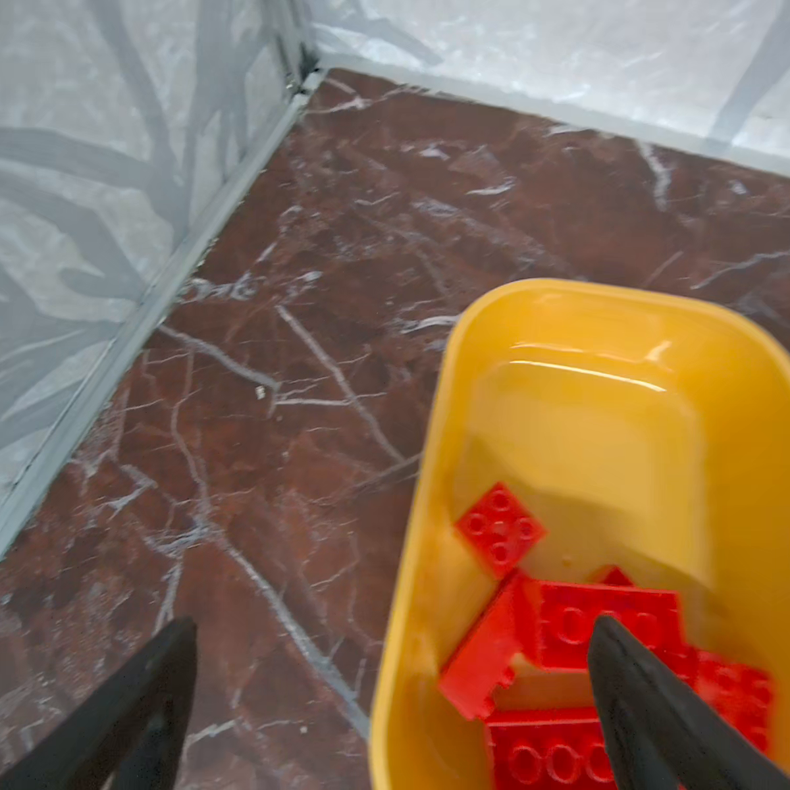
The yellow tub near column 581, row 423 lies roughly 21 cm from the fingertips.
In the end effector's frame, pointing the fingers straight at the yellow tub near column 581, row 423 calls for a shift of 12 cm to the right and 5 cm down.
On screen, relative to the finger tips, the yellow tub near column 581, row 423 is higher.
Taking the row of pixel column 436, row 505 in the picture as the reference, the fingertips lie below it.
